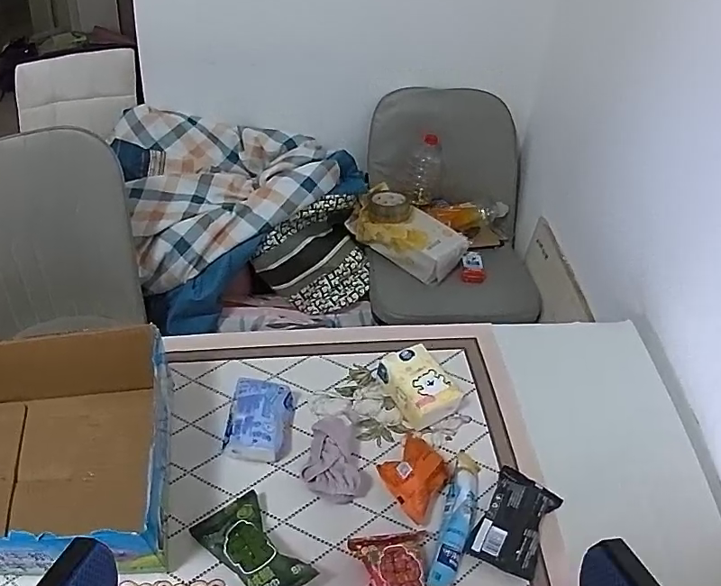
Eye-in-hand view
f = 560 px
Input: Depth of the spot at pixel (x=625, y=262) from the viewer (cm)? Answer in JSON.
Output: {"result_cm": 90.9}
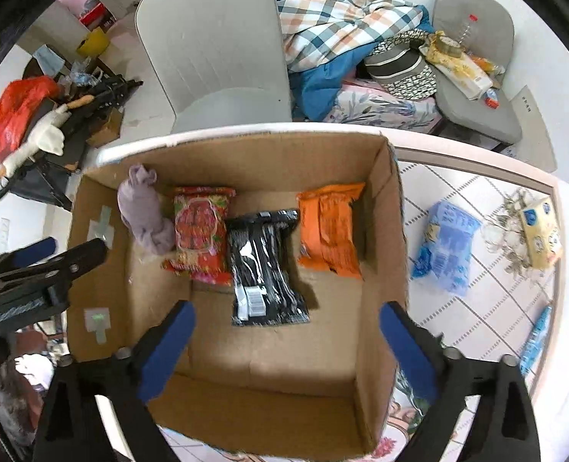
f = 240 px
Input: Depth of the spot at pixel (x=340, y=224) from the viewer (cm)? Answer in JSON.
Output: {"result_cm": 19.6}
